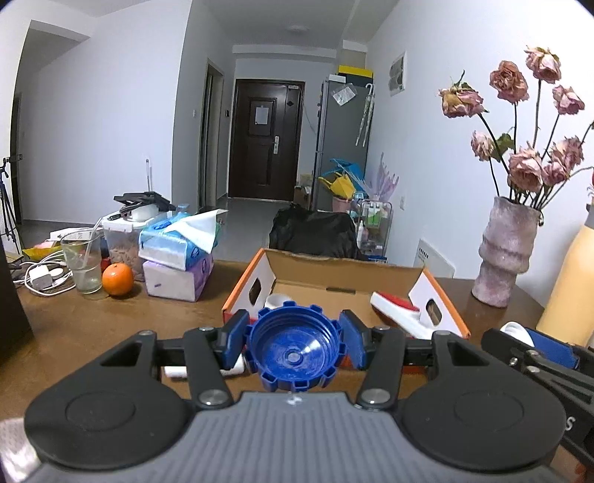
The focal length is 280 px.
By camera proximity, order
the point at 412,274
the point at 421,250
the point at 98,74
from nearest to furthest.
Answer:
the point at 412,274 → the point at 421,250 → the point at 98,74

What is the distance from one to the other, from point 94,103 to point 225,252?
2.291 meters

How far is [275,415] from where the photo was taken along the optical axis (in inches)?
2.11

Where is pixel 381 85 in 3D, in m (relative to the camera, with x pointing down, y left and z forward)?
(-1.655, -0.869, 2.387)

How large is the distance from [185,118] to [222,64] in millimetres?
1525

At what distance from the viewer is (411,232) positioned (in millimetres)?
1673

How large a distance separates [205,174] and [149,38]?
2078mm

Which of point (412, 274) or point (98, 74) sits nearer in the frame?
point (412, 274)

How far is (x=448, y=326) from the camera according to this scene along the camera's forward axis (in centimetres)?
36.5

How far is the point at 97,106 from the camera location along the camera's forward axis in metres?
2.157

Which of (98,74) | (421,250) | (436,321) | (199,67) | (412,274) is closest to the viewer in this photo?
(436,321)

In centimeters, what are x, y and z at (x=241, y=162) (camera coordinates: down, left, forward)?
(-148.5, 94.5, 462.9)

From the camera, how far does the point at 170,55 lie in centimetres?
205.9

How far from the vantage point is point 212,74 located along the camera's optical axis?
3238 mm

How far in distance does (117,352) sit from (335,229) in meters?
1.582

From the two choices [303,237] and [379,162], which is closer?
[303,237]

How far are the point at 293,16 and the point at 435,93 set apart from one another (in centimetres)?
252.7

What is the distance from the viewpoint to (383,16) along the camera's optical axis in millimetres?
2042

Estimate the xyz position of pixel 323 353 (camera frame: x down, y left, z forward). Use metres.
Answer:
(0.055, -0.015, 0.138)

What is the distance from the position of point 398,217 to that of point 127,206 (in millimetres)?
1814

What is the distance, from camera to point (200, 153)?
3.383 m

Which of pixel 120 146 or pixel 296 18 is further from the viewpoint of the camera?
pixel 296 18

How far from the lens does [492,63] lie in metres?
0.751
